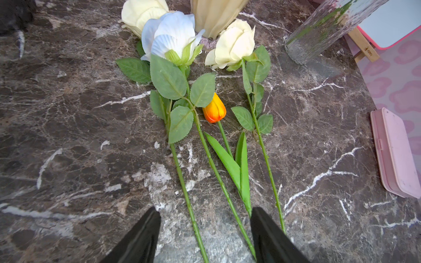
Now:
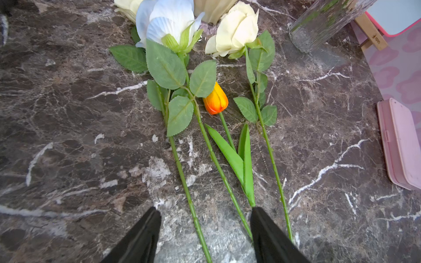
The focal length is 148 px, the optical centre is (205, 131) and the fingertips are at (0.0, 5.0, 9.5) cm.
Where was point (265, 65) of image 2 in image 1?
[262, 77]
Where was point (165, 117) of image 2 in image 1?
[167, 126]
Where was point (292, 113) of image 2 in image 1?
[288, 122]
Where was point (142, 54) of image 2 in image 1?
[147, 66]
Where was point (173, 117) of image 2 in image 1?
[174, 125]
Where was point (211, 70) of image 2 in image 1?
[210, 82]
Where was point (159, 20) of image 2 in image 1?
[163, 37]
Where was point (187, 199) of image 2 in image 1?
[187, 203]
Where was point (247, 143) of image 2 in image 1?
[244, 151]
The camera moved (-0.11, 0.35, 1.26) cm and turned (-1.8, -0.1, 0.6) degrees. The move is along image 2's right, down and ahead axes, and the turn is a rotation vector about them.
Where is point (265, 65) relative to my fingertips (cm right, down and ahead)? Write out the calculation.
Match in image 1: (262, 77)
Lens distortion: small
With the camera's turn undone = (262, 77) rotated by (1.8, 0.1, -0.6) degrees = (262, 71)
Disparity in y = 71 − 65 = 6 px, too small to triangulate
Depth by eye ≈ 24.0 cm
Right of the camera ≈ 9.8 cm
Down from the camera ≈ -10.0 cm
From the fingertips = (right, down, depth) − fingertips = (9.8, -10.0, 24.0) − (0.0, 5.0, 9.5) = (9.8, -15.0, 14.5) cm
Between the fingers? no
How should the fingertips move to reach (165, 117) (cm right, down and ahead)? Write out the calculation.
Match in image 1: (167, 126)
Lens distortion: small
With the camera's turn undone = (167, 126) rotated by (1.8, 0.1, -0.6) degrees = (167, 122)
Disparity in y = 122 − 117 = 5 px, too small to triangulate
Depth by eye ≈ 18.7 cm
Right of the camera ≈ -5.1 cm
Down from the camera ≈ -1.6 cm
From the fingertips = (right, down, depth) − fingertips = (-5.1, -1.6, 18.7) − (0.0, 5.0, 9.5) = (-5.1, -6.6, 9.2) cm
Between the fingers? no
